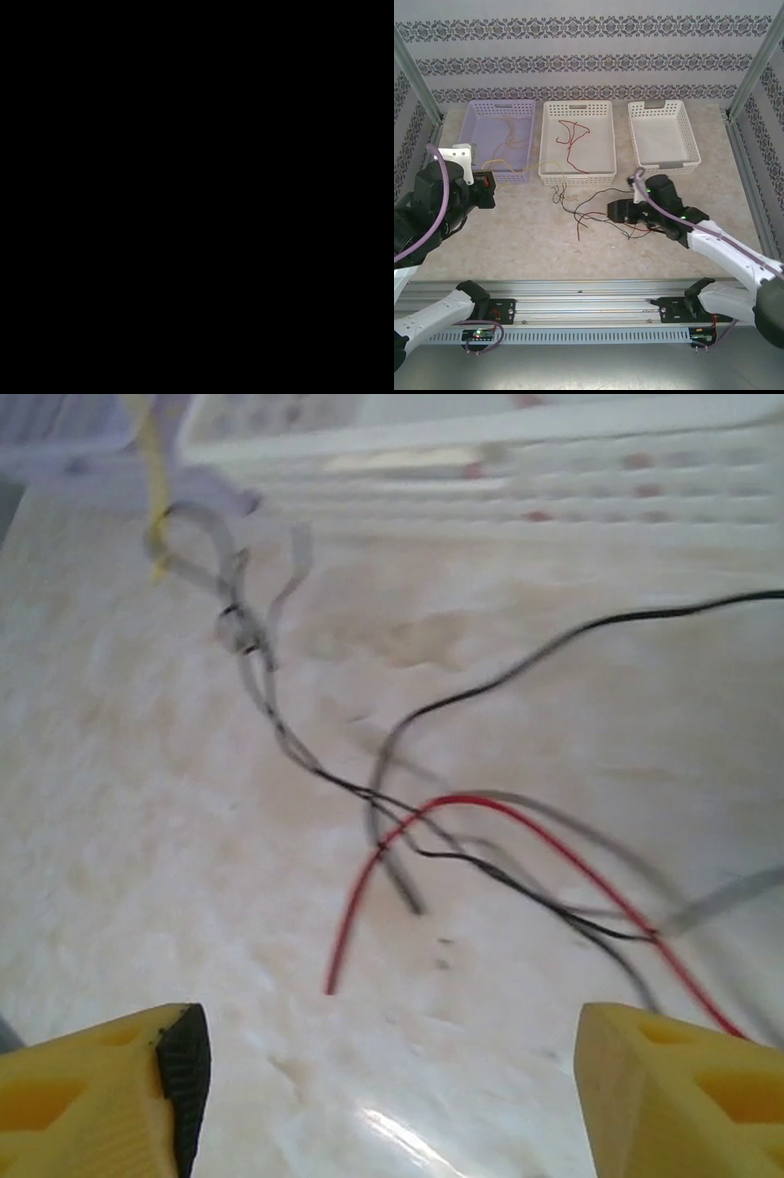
For the fingertips to be even with the white basket seen at (600, 477), the arm must advance 150 millimeters.
Pointing the TCP at the white basket seen at (600, 477) means moving it in the image up.
Laterally, the white basket seen at (600, 477) lies away from the gripper tips by 66 millimeters right.
